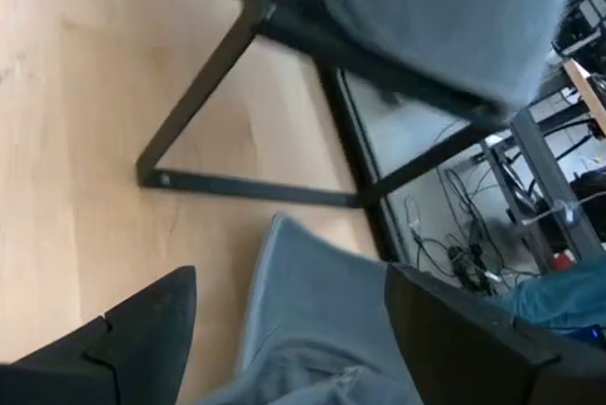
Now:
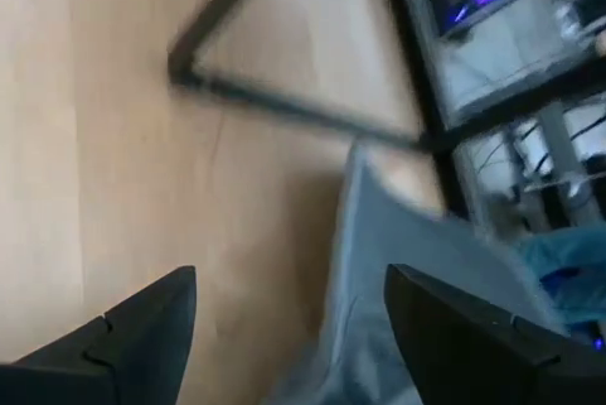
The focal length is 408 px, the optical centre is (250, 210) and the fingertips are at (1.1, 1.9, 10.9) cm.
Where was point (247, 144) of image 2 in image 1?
[199, 218]
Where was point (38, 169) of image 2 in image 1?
[50, 255]
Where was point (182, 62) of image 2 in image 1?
[147, 168]
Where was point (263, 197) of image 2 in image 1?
[212, 257]
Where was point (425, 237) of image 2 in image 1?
[349, 278]
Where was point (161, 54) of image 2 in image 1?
[132, 163]
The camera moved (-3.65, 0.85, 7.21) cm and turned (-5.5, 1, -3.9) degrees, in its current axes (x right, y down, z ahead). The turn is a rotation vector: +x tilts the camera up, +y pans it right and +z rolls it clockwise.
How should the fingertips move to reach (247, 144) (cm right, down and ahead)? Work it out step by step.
In image 1: (199, 218)
Lens distortion: small
Without the rotation = (199, 218) rotated by (5.5, -1, 3.9) degrees = (192, 175)
Shift in x = 192 - 247 = -55 px
Pixels from centre = 192 - 250 = -58 px
Depth = (focal length * move right - pixels from centre * move ahead) / shift = (408 * (-3.65) - (-58) * 7.21) / (-55) = (-1489.2 - (-418.18)) / (-55) = -1071.02 / (-55) = 19.5 cm
Right of the camera = (x - centre x) * depth / focal length = (247 - 250) * 19.5 / 408 = -0.1 cm
Down from the camera = (y - centre y) * depth / focal length = (144 - 210) * 19.5 / 408 = -3.2 cm
From the fingertips = (right, down, depth) - fingertips = (-0.1, -3.2, 19.5) - (1.1, 1.9, 10.9) = (-1.2, -5.1, 8.6) cm
Between the fingers? no
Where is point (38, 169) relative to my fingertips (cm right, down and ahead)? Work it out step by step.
In image 1: (50, 255)
Lens distortion: small
Without the rotation = (50, 255) rotated by (5.5, -1, 3.9) degrees = (41, 202)
Shift in y = 202 - 169 = 33 px
Pixels from centre = 202 - 210 = -8 px
Depth = (focal length * move down - pixels from centre * move ahead) / shift = (408 * 0.85 - (-8) * 7.21) / 33 = (346.8 - (-57.68)) / 33 = 404.48 / 33 = 12.3 cm
Right of the camera = (x - centre x) * depth / focal length = (38 - 250) * 12.3 / 408 = -6.4 cm
Down from the camera = (y - centre y) * depth / focal length = (169 - 210) * 12.3 / 408 = -1.2 cm
From the fingertips = (right, down, depth) - fingertips = (-6.4, -1.2, 12.3) - (1.1, 1.9, 10.9) = (-7.5, -3.1, 1.4) cm
Between the fingers? no
